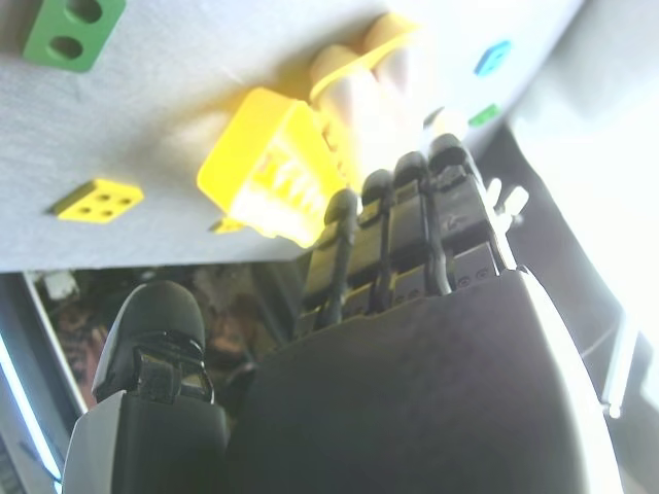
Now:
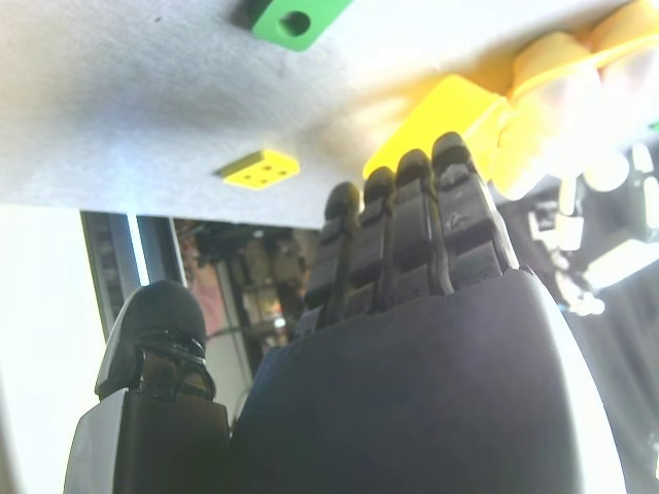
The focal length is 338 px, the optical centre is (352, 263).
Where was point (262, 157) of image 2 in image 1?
[94, 187]
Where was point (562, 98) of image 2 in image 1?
[348, 94]
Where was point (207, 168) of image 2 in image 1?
[35, 206]
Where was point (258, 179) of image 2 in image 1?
[100, 211]
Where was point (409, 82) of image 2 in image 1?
[220, 98]
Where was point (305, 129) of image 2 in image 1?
[132, 152]
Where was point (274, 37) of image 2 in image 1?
[51, 61]
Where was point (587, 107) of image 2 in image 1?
[371, 100]
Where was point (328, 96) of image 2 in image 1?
[141, 116]
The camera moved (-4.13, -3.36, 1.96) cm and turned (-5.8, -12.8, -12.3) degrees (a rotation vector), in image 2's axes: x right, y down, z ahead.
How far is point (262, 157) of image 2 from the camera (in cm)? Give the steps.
In image 1: (94, 187)
Lens distortion: small
Corrected for the turn = (94, 187) rotated by (5.8, 12.8, 12.3) degrees = (213, 121)
Shift in x = 213 - 262 = -49 px
Pixels from centre = 213 - 352 = -139 px
Depth = (focal length * move right - pixels from centre * move ahead) / shift = (338 * (-4.13) - (-139) * 1.96) / (-49) = (-1395.94 - (-272.44)) / (-49) = -1123.5 / (-49) = 22.9 cm
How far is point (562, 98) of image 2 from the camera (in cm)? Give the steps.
In image 1: (348, 94)
Lens distortion: small
Corrected for the turn = (348, 94) rotated by (5.8, 12.8, 12.3) degrees = (470, 54)
Shift in x = 470 - 562 = -92 px
Pixels from centre = 470 - 352 = 118 px
Depth = (focal length * move right - pixels from centre * move ahead) / shift = (338 * (-4.13) - 118 * 1.96) / (-92) = (-1395.94 - 231.28) / (-92) = -1627.22 / (-92) = 17.7 cm
